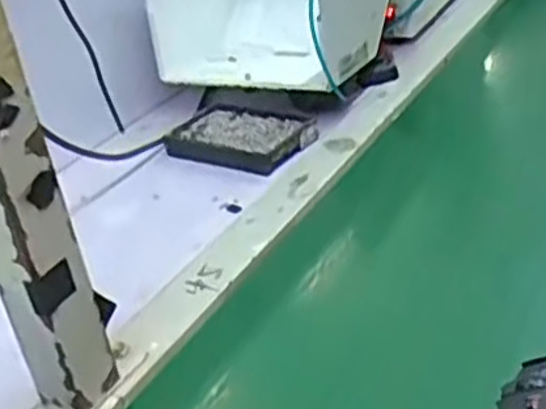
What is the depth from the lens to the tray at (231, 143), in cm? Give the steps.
Edge pixels: (174, 129), (305, 147)
Physical span parallel to the image plane: about 14.0 cm
Span in the image = sqrt((305 - 174)^2 + (147 - 129)^2) = 132 px
Focal length: about 820 px
Distance = focal length * physical span / span in the image = 820 * 14.0 / 132 = 87.0 cm
